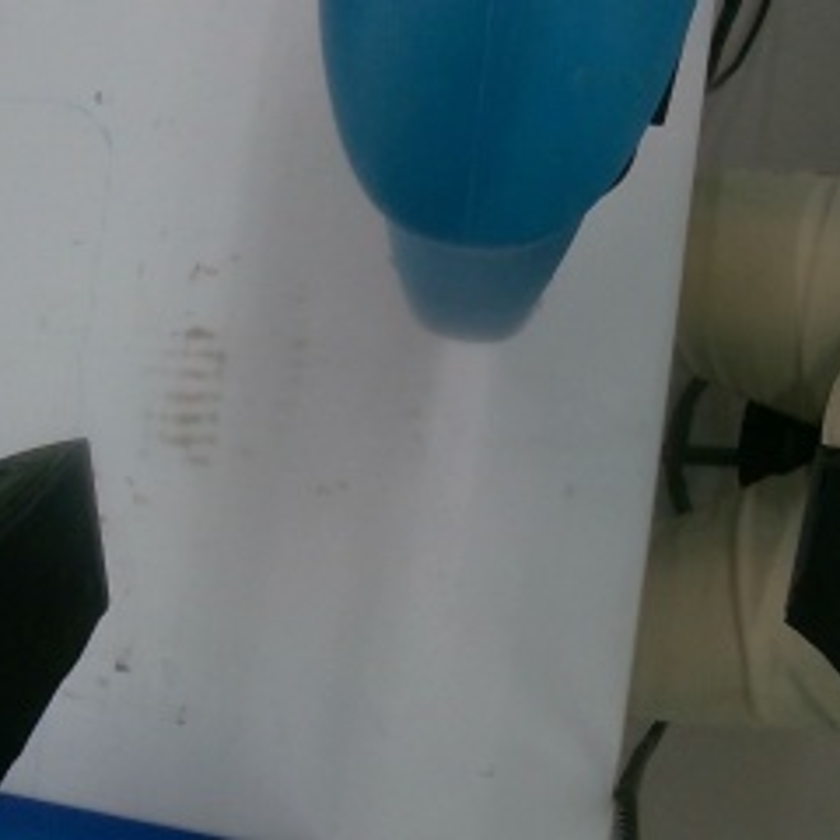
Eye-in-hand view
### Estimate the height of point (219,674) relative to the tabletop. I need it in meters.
0.000

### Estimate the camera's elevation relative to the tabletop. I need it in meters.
0.388

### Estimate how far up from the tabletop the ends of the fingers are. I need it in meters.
0.274

